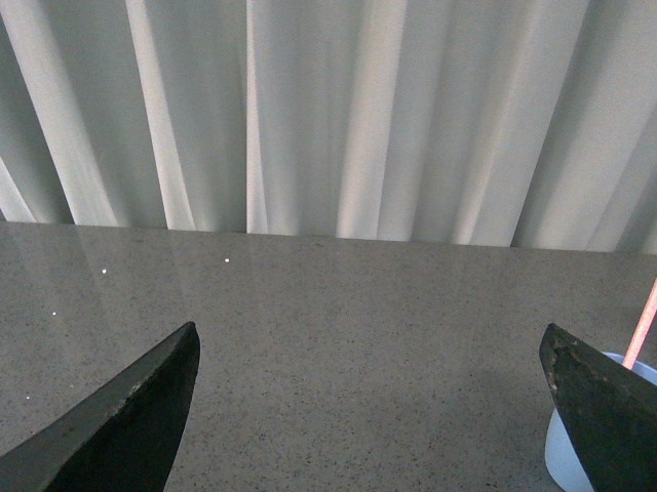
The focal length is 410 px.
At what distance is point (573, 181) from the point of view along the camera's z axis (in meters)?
0.600

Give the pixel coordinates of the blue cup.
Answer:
[572,451]

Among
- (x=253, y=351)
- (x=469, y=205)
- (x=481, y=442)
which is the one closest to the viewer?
(x=481, y=442)

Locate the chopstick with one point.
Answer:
(644, 323)

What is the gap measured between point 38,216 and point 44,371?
38.5 cm

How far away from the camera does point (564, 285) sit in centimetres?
58.1

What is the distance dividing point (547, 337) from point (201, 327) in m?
0.445

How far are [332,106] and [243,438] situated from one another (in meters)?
0.442

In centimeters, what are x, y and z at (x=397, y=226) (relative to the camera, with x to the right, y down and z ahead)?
(11.4, -4.3, 66.8)

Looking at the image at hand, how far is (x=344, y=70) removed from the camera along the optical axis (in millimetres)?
551

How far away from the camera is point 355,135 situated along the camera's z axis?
0.585m

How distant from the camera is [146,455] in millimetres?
76

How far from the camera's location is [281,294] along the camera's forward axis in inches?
21.61

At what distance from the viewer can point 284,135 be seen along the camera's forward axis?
0.580m

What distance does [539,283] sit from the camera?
1.920ft

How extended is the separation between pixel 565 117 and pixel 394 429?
18.84 inches

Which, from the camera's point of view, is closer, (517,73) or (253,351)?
(253,351)

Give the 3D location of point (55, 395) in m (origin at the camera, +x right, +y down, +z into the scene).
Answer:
(-0.267, 0.141, 0.398)

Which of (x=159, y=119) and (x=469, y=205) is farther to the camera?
(x=469, y=205)
